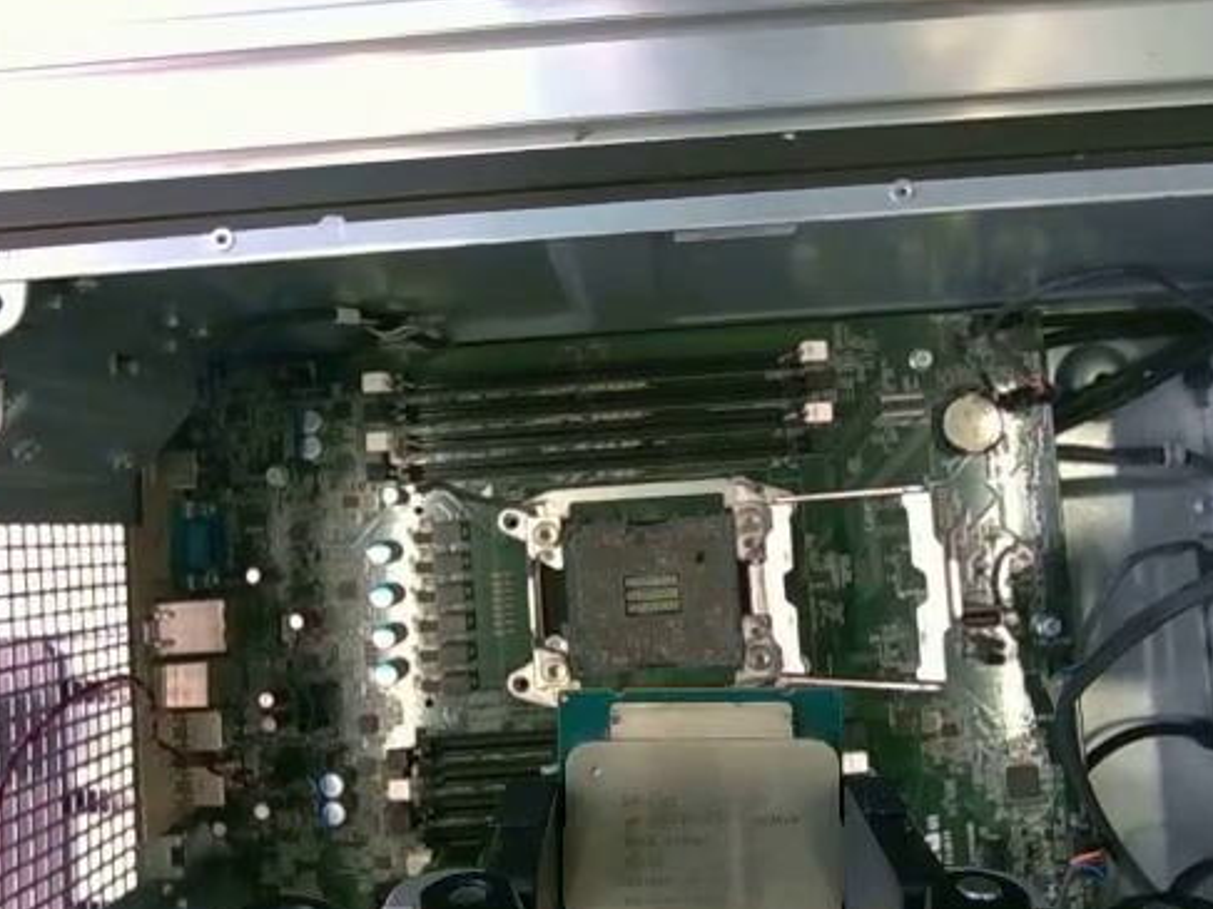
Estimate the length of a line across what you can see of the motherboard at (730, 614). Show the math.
Real size ≈ 29.9 cm
Edge pixels: (152, 633), (1056, 604)
Size in pixels = √((1056 − 152)² + (633 − 604)²) = 904 px
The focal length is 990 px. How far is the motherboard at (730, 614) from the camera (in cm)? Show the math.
Distance = focal length × real size ÷ size in pixels = 990 × 29.9 ÷ 904 = 32.7 cm
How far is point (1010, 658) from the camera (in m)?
0.335
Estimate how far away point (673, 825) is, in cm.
15.5
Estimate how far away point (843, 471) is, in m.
0.342
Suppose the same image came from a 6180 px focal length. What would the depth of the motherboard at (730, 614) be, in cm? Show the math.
Distance = focal length × real size ÷ size in pixels = 6180 × 29.9 ÷ 904 = 204.4 cm
